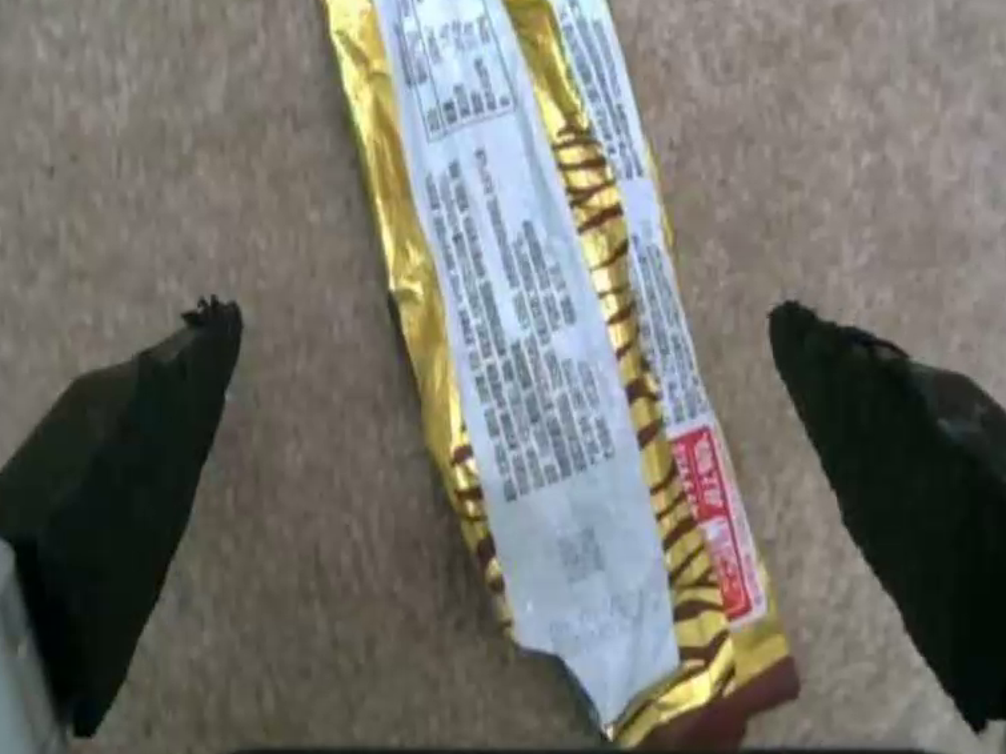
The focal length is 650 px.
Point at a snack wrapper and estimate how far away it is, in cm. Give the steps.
Position in the image: (504, 155)
Edges: (400, 326), (668, 252)
Apparent size = sqrt((668 - 400)^2 + (326 - 252)^2) = 278 px
Real size: about 6.8 cm
Distance from the camera = focal length * real size / apparent size = 650 * 6.8 / 278 = 15.9 cm
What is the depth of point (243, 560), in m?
0.131
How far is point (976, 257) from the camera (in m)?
0.190
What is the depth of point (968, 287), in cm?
18.7
